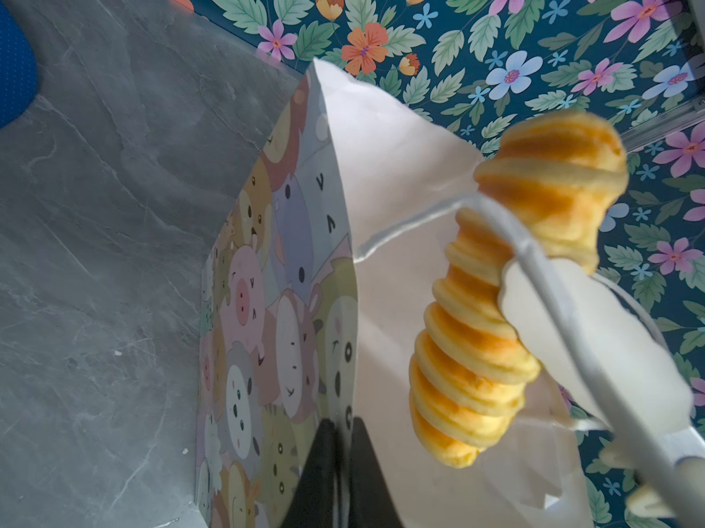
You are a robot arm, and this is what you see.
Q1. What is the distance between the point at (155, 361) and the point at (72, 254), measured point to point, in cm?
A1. That's roughly 11.6 cm.

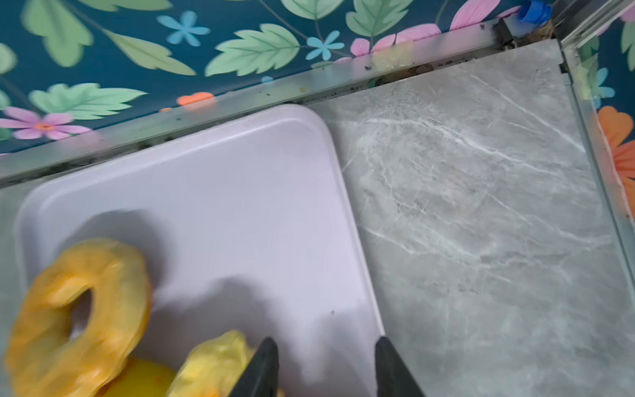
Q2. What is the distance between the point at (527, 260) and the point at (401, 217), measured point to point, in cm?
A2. That's roughly 9.7 cm.

